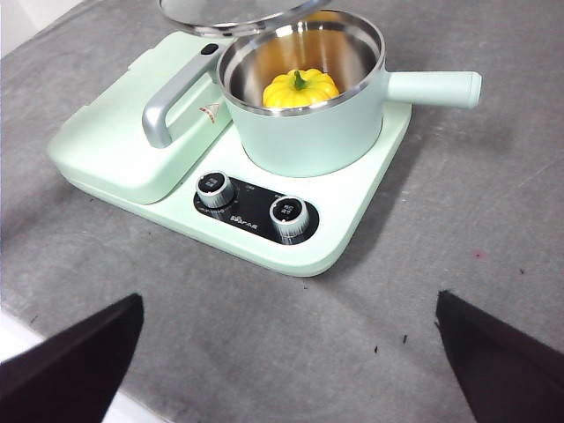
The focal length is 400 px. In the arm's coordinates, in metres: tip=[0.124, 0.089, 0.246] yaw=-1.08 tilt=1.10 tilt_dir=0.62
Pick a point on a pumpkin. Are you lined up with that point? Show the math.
Pumpkin: at (300, 88)
Spot straight below the gripper: below the picture
Gap right in the picture ≈ -0.015 m
Gap up in the picture ≈ 0.289 m
Picture right, in the arm's axes = (cos(yaw), sin(yaw)) = (cos(-1.08), sin(-1.08)) = (0.471, -0.882)
Picture up, in the arm's axes = (-sin(yaw), cos(yaw)) = (0.882, 0.471)
Move = gap right × picture right + gap up × picture up = -0.015 × (0.471, -0.882) + 0.289 × (0.882, 0.471) = (0.248, 0.149) m
Target = tip + move = (0.124, 0.089) + (0.248, 0.149) = (0.372, 0.238) m
Distance to move = √(0.248² + 0.149²) = 0.289 m
Lined up (within 0.02 m)? 0.289 ≥ 0.02, so no
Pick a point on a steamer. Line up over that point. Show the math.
Steamer: at (307, 115)
Spot straight below the gripper: below the picture
Gap right in the picture ≈ -0.007 m
Gap up in the picture ≈ 0.220 m
Picture right, in the arm's axes = (cos(yaw), sin(yaw)) = (cos(-1.08), sin(-1.08)) = (0.471, -0.882)
Picture up, in the arm's axes = (-sin(yaw), cos(yaw)) = (0.882, 0.471)
Move = gap right × picture right + gap up × picture up = -0.007 × (0.471, -0.882) + 0.220 × (0.882, 0.471) = (0.191, 0.110) m
Target = tip + move = (0.124, 0.089) + (0.191, 0.110) = (0.315, 0.199) m
Distance to move = √(0.191² + 0.110²) = 0.220 m
Lined up before the move (within 0.02 m)? 0.220 ≥ 0.02, so no
